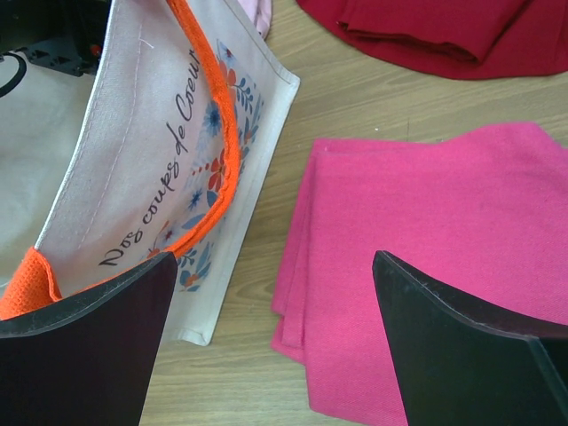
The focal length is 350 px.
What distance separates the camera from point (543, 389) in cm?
5.5

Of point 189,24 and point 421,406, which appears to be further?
point 189,24

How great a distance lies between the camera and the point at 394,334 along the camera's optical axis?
0.122 m

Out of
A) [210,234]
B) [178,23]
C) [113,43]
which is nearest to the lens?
[113,43]

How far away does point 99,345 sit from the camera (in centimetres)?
8.9

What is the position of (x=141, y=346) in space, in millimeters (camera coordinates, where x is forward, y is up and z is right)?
(114, -43, -48)

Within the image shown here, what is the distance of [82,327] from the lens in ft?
0.269

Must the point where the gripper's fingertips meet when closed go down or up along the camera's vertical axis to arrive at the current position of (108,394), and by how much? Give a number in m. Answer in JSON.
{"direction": "down", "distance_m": 0.029}

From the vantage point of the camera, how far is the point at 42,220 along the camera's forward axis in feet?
1.017

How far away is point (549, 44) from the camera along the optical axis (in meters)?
0.334

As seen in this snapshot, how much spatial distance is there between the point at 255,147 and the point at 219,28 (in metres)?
0.143

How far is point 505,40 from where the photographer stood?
344 mm

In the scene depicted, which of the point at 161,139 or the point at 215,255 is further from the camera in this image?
the point at 215,255

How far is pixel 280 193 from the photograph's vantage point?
1.346 ft

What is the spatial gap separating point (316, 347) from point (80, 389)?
10.34 inches

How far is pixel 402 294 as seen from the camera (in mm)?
112

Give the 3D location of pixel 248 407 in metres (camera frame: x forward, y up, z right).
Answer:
(0.365, -0.203, -0.040)

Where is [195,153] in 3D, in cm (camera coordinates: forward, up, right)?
(27.1, 4.7, -7.0)

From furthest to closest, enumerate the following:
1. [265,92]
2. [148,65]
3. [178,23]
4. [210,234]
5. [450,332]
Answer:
[265,92], [210,234], [178,23], [148,65], [450,332]

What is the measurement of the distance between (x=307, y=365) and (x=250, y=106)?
0.845ft

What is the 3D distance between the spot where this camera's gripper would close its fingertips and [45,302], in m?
0.124

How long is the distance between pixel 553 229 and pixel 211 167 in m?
0.292

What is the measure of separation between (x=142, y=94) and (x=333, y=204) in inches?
7.84

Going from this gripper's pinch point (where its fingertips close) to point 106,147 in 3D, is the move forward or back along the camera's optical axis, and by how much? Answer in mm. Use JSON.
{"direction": "forward", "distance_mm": 42}

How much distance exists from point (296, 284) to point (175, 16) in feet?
0.811

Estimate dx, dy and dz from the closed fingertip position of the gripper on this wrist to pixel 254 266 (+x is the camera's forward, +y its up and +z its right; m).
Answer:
(0.250, -0.040, -0.031)

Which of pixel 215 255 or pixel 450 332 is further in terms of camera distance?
pixel 215 255
